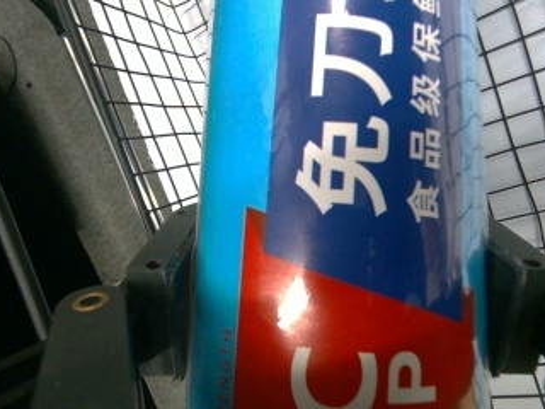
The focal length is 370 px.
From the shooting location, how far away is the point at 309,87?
60 mm

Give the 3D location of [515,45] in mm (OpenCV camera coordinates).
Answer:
(90, -59, 132)

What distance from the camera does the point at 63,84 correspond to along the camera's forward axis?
1193mm

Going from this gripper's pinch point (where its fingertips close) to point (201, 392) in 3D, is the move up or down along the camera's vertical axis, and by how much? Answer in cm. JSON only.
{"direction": "down", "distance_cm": 2.6}

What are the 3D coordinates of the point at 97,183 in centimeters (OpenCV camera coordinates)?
(-56.4, -6.9, 121.7)

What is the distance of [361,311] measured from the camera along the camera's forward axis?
0.187ft

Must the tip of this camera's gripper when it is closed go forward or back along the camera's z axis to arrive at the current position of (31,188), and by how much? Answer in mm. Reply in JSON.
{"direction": "forward", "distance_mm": 1109}

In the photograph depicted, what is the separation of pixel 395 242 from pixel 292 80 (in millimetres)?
31

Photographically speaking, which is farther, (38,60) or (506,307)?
(38,60)

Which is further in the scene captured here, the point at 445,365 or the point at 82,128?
the point at 82,128

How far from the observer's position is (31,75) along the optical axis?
124.7cm

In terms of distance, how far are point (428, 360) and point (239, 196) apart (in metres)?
0.041

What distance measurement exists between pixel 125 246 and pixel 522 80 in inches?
48.95

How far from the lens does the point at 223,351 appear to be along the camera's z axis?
0.207 ft

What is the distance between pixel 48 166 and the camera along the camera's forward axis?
129.8 centimetres

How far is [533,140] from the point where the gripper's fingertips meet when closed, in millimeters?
94

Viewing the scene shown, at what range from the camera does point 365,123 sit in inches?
2.31

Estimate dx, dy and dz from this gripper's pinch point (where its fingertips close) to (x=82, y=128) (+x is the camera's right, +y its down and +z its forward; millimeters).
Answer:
(-618, -249, 1084)

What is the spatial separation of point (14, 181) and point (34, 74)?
1.185 feet

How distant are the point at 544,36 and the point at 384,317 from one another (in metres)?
0.132

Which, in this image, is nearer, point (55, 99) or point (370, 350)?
point (370, 350)

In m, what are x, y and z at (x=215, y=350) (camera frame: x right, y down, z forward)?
(-0.010, 0.025, 0.064)

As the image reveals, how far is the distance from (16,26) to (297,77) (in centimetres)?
154.0

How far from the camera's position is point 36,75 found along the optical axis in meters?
1.237

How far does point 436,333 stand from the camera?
0.059m
